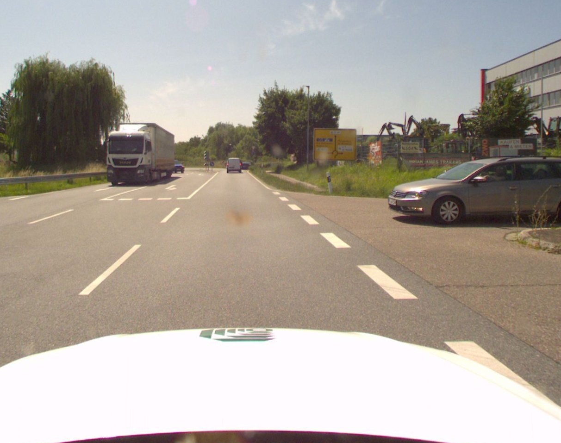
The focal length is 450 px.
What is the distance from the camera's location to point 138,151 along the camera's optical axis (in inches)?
1057

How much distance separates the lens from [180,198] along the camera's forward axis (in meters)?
17.0

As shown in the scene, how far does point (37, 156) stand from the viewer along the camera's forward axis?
50150 mm

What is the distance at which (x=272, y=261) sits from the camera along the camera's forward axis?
6.77 metres

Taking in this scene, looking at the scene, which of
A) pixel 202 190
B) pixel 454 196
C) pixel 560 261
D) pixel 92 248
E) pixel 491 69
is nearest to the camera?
pixel 560 261

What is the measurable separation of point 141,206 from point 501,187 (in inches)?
396

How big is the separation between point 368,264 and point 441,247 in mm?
1809

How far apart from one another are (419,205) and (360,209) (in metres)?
2.95

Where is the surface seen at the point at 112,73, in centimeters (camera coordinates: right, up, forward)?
(-1966, 1679, 4841)

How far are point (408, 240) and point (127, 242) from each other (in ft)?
16.6

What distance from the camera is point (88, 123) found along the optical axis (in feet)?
160

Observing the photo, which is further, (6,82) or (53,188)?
(6,82)

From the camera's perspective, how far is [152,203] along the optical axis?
1503cm

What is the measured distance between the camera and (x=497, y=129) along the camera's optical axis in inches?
1039

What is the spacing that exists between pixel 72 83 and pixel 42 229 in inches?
1716

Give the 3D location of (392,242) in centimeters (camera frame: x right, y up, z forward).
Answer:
(189, -33, 824)

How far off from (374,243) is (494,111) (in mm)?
20838

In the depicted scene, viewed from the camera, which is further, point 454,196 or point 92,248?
point 454,196

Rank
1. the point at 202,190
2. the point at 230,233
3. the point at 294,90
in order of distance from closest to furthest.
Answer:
1. the point at 230,233
2. the point at 202,190
3. the point at 294,90

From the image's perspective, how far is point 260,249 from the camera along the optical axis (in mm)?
7689

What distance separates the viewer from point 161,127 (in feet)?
105

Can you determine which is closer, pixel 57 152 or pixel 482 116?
pixel 482 116

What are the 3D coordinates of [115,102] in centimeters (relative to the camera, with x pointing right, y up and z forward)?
(-1935, 1365, 4925)
